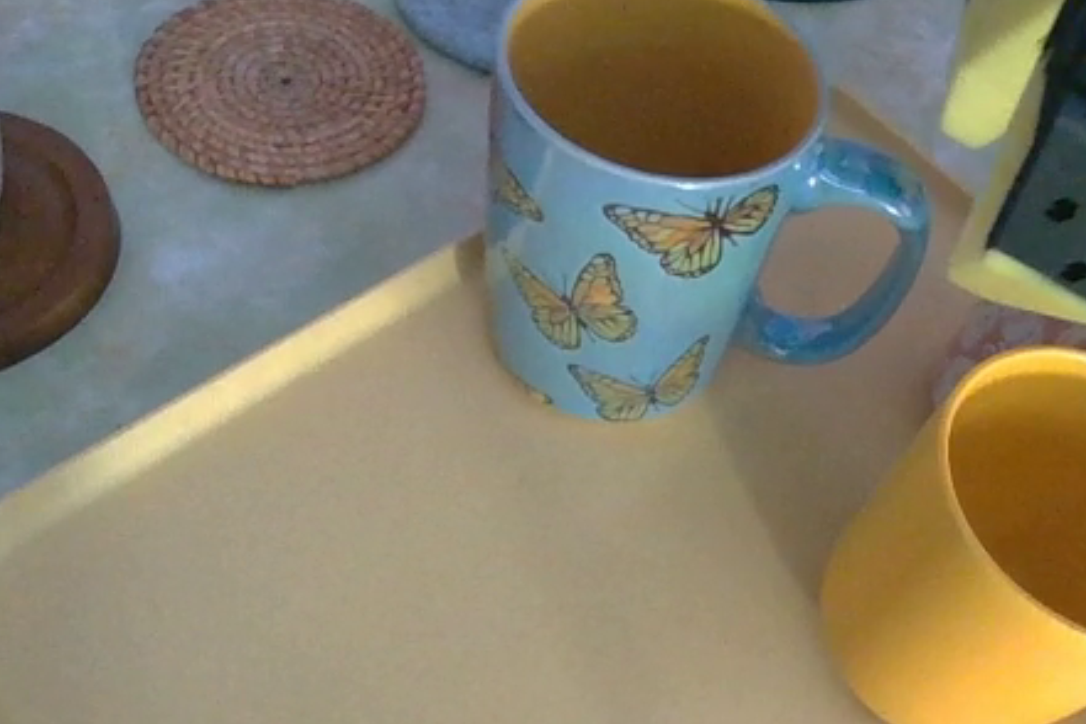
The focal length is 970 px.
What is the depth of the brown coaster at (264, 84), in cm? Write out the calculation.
True size ~ 10.7 cm
Edges: (136, 87), (424, 87)
Size in the image = 424 - 136 = 288 px
Depth = focal length * true size / size in the image = 970 * 10.7 / 288 = 36.0 cm
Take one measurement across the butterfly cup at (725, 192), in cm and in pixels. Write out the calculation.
True size ~ 11.7 cm
Edges: (491, 192), (922, 192)
Size in the image = 922 - 491 = 431 px
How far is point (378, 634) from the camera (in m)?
0.279
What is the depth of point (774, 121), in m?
0.273
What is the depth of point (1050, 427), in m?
0.265
